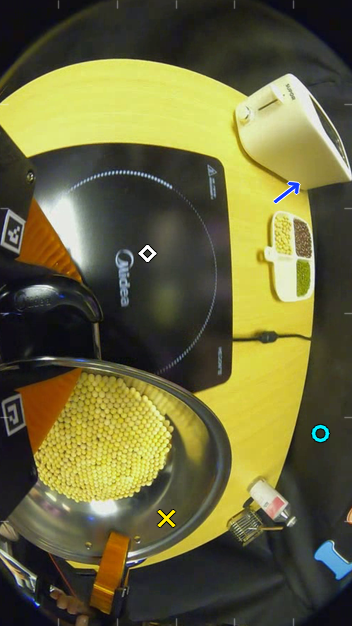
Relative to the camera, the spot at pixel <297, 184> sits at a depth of 0.323 m.
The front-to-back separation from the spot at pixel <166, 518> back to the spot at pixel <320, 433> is 0.198 m.
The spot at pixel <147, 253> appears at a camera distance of 0.199 m.
